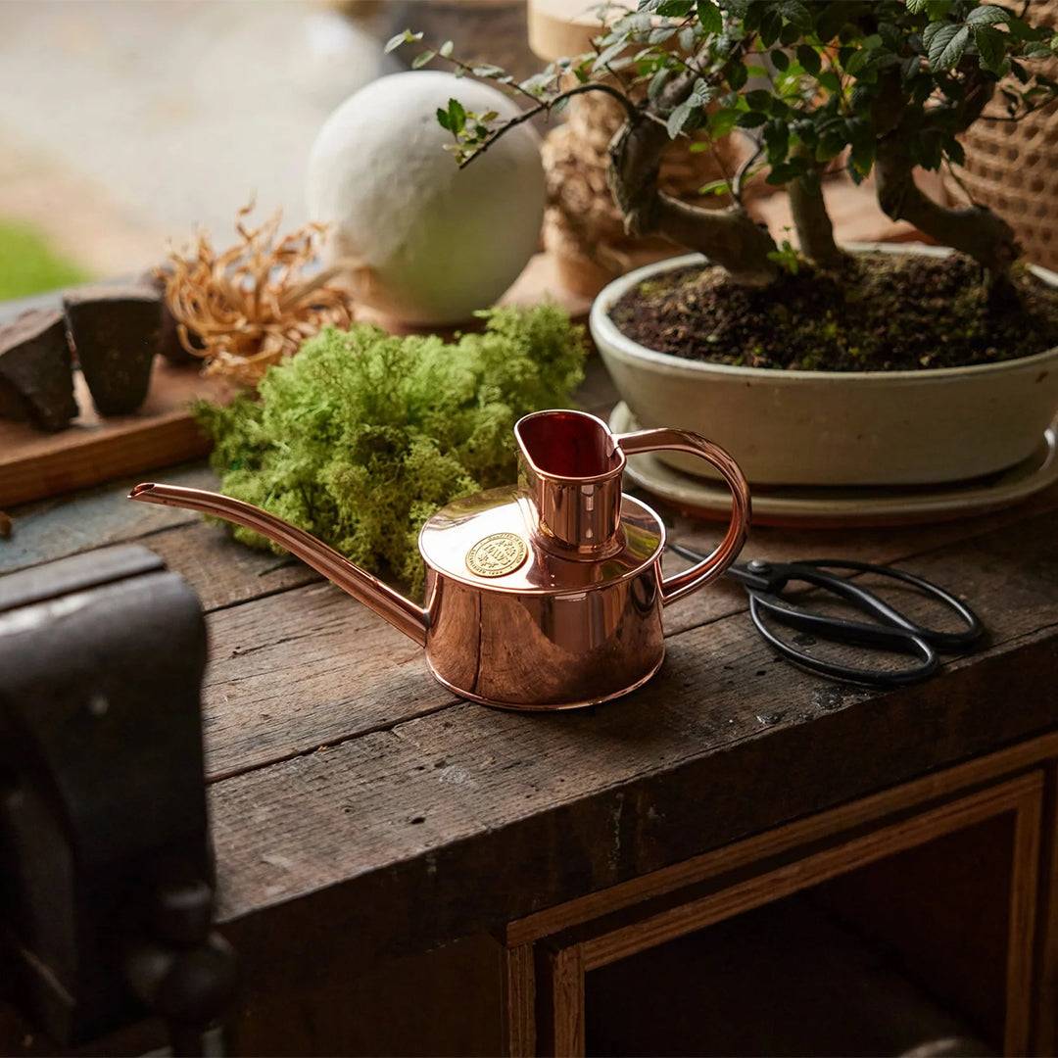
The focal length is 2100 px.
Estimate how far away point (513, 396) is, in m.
1.071
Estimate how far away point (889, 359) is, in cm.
102.1
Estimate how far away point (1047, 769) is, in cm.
103.0
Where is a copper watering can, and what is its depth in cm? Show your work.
Location: (531, 568)
Edges: (133, 497), (735, 555)
Apparent span = √((735 - 133)² + (555 - 497)²) = 605 px
Physical span ≈ 25.9 cm
Distance = focal length · physical span / apparent span = 2100 · 25.9 / 605 = 89.9 cm
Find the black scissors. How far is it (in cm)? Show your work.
Location: (843, 629)
Edges: (670, 546), (966, 648)
Apparent span = √((966 - 670)² + (648 - 546)²) = 313 px
Physical span ≈ 14.2 cm
Distance = focal length · physical span / apparent span = 2100 · 14.2 / 313 = 95.3 cm
